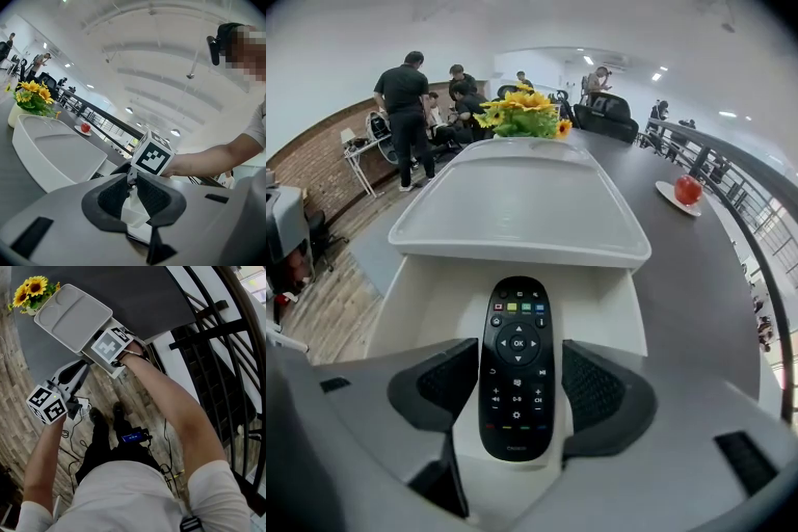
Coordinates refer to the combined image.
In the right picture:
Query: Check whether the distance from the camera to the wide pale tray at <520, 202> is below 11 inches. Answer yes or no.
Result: Yes
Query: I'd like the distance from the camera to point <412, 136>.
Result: 48.7 inches
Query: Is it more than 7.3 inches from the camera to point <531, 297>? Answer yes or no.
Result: No
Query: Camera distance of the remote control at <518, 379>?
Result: 3.2 inches
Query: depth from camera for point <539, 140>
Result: 8.8 inches
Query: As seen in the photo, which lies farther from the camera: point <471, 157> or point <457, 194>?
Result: Point <471, 157>
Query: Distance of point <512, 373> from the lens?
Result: 3.3 inches
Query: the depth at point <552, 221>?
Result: 4.8 inches
